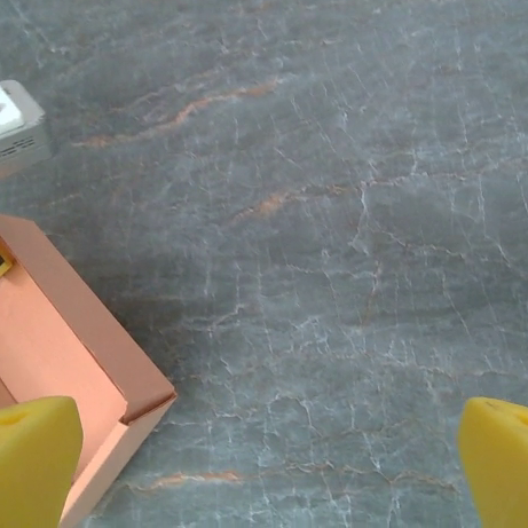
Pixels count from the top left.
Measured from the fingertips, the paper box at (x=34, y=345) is 0.232 m away.
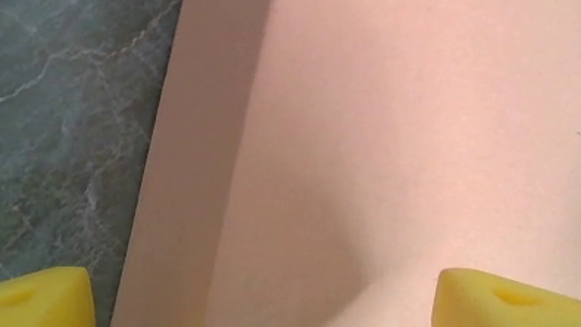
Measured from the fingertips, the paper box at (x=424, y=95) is 0.046 m away.
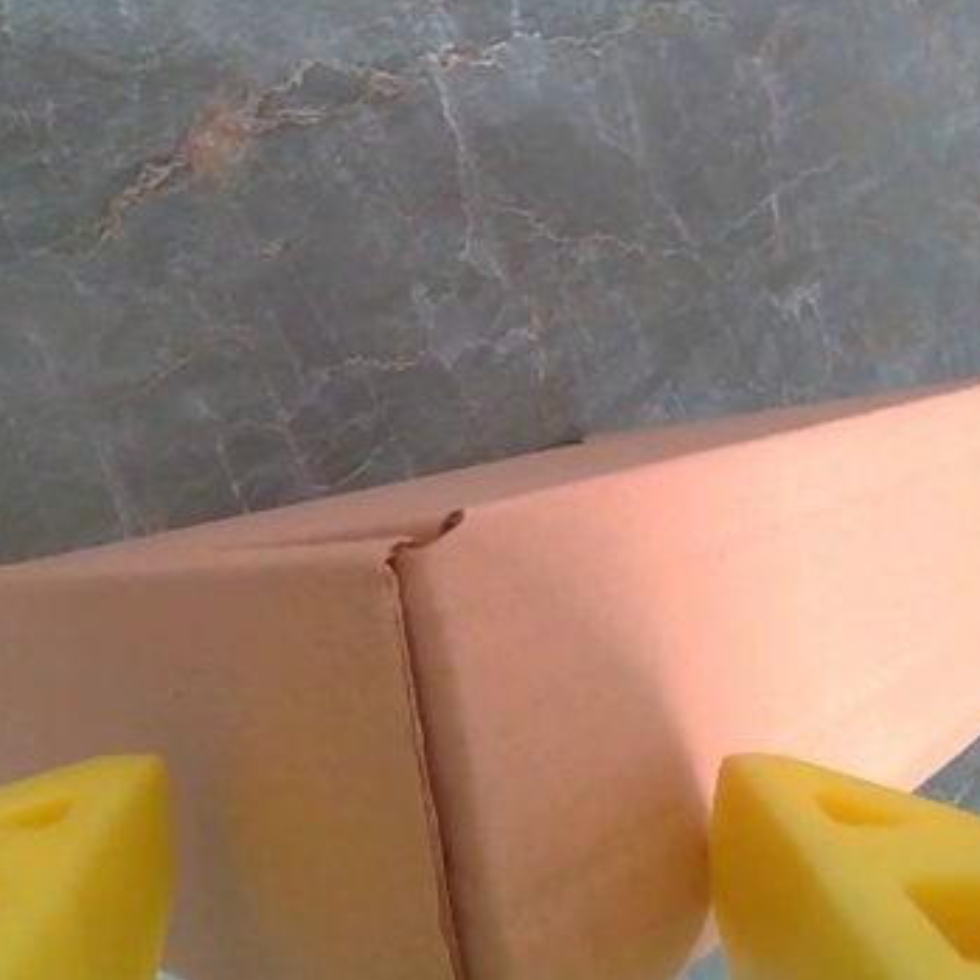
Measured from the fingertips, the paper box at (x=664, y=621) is 0.025 m away.
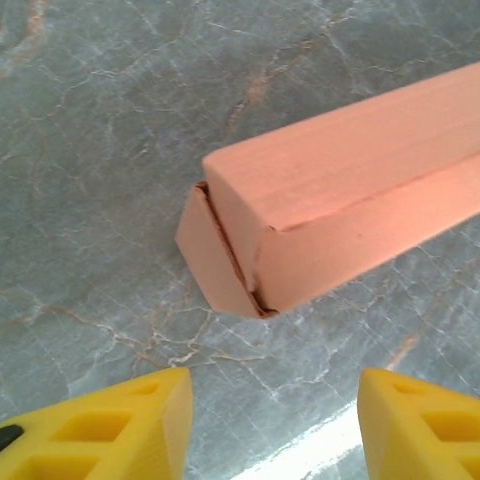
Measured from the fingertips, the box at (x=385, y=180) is 0.055 m away.
